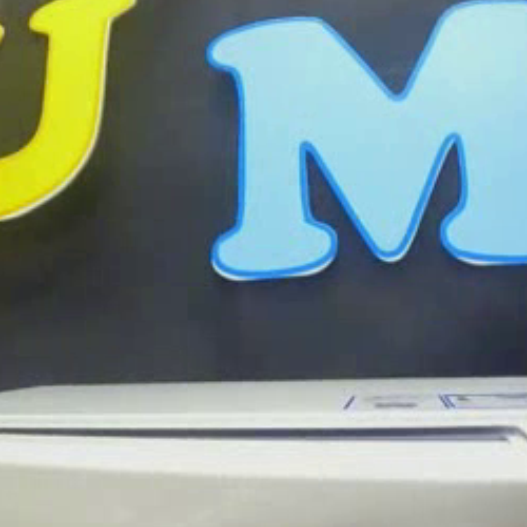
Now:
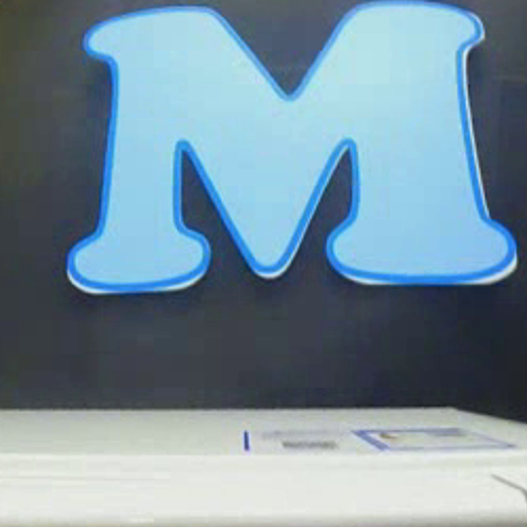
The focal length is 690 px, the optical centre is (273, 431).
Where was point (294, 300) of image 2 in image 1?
[416, 282]
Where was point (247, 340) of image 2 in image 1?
[377, 320]
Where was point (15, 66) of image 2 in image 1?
[148, 79]
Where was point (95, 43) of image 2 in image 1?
[218, 55]
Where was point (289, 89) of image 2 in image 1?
[396, 89]
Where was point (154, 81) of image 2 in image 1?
[275, 87]
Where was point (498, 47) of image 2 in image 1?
out of view
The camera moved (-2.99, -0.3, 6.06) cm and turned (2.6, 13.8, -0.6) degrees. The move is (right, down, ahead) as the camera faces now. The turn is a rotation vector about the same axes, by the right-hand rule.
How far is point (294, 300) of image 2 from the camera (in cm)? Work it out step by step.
Match in image 1: (416, 282)
Lens distortion: too large to triangulate
Depth ≈ 47.8 cm
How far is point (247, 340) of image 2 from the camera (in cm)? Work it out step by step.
Match in image 1: (377, 320)
Lens distortion: too large to triangulate
Depth ≈ 48.0 cm
